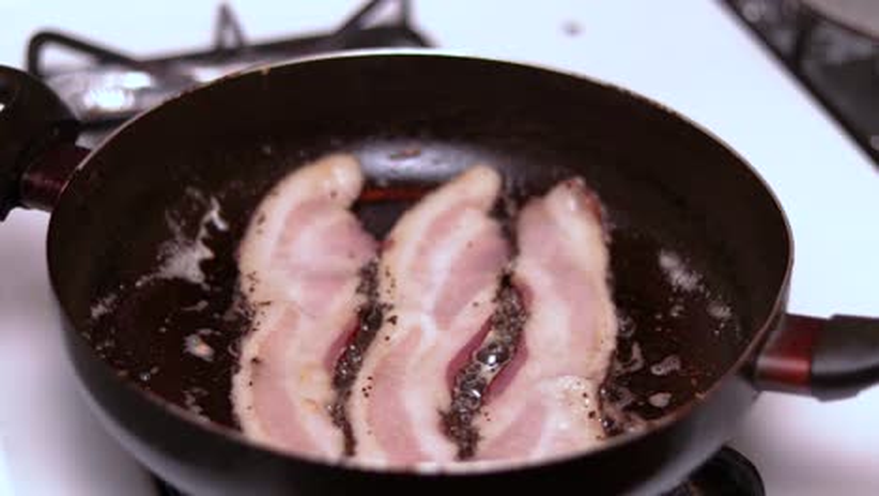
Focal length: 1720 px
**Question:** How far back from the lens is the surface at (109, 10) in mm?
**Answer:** 805 millimeters

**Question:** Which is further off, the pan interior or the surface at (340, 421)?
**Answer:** the pan interior

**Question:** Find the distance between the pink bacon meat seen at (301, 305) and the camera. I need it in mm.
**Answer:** 631 millimeters

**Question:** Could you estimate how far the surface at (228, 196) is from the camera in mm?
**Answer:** 679 millimeters

